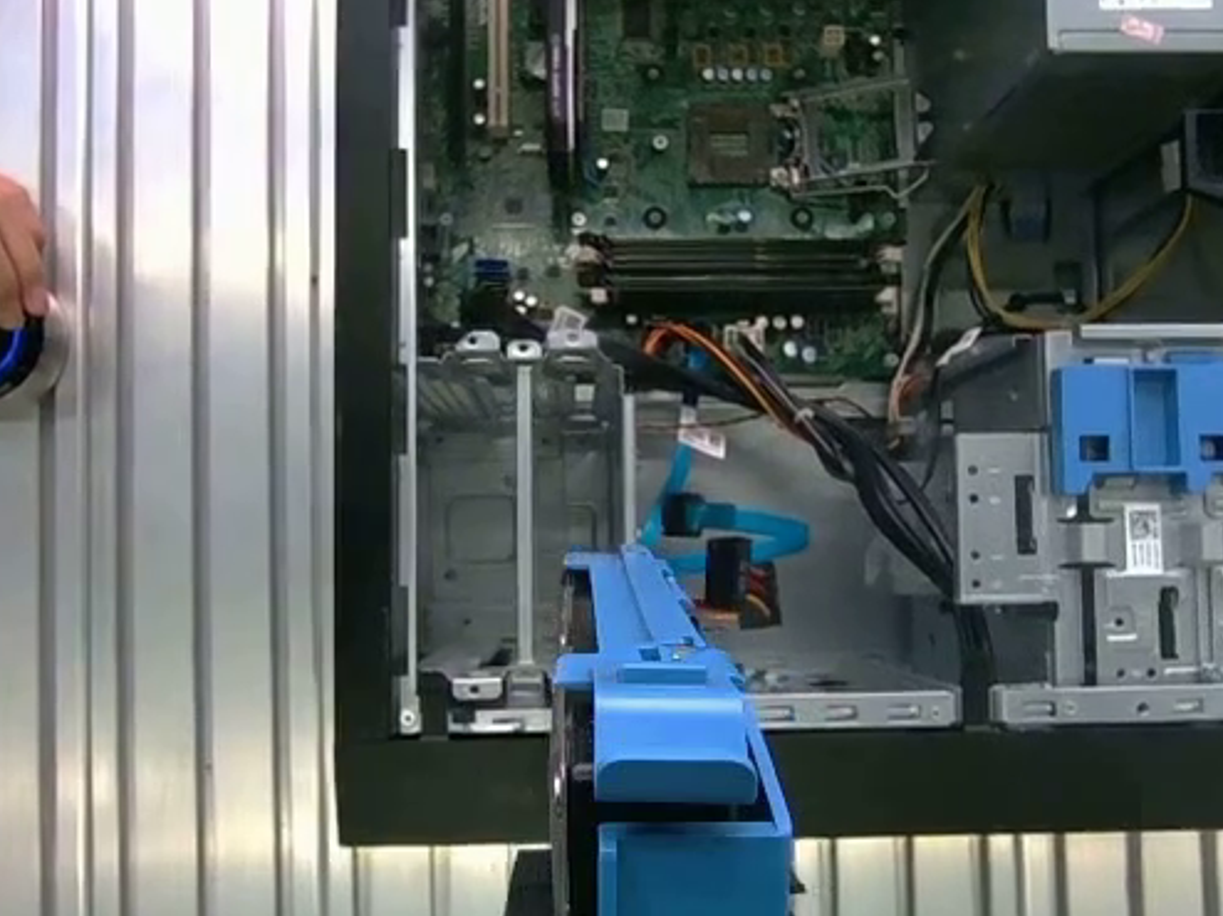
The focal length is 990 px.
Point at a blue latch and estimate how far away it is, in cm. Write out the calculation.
Pixel: (1189, 419)
Endpoints: (1170, 357), (1172, 479)
Size in pixels = sqrt((1172 - 1170)^2 + (479 - 357)^2) = 122 px
Physical size: about 4.3 cm
Depth = focal length * physical size / size in pixels = 990 * 4.3 / 122 = 34.9 cm
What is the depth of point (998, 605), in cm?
36.7
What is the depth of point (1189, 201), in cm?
42.2
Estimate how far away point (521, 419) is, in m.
0.35
